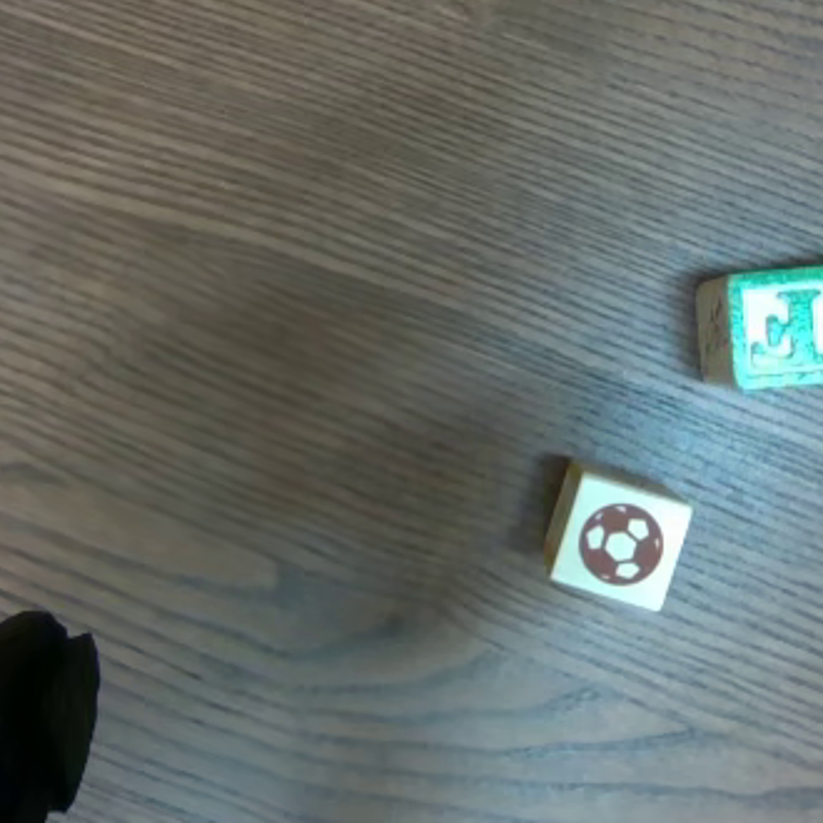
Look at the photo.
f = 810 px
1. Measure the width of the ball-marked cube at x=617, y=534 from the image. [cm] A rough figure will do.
3 cm
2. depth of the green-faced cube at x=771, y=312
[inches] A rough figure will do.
8 in
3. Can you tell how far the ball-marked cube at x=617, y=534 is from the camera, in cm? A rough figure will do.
21 cm
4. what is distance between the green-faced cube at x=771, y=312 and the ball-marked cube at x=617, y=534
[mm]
70 mm
